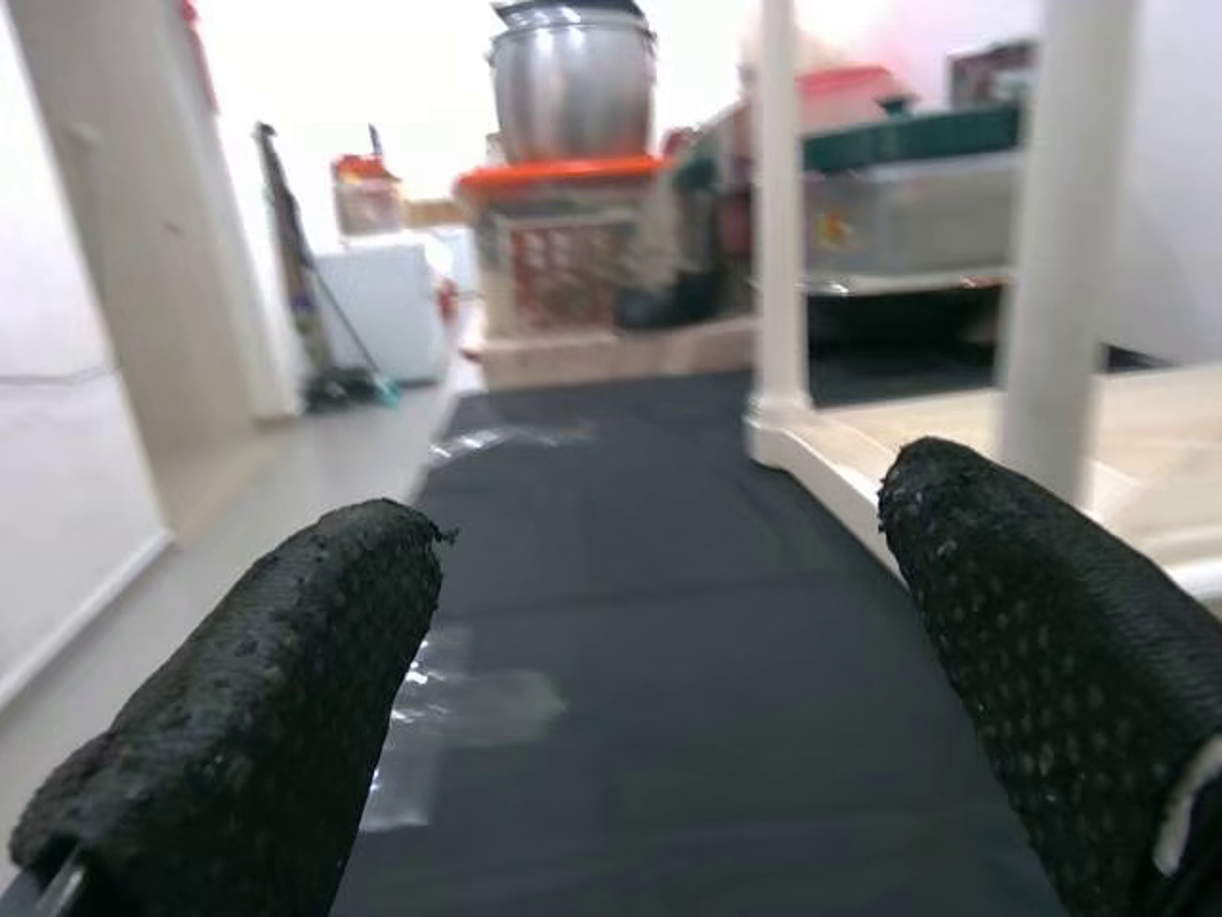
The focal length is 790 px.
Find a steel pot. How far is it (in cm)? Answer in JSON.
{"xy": [575, 71], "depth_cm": 120.3}
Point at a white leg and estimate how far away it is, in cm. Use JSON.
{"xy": [1083, 90], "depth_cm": 27.9}
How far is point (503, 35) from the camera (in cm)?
120.5
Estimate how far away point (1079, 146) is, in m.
0.284
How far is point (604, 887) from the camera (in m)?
0.296
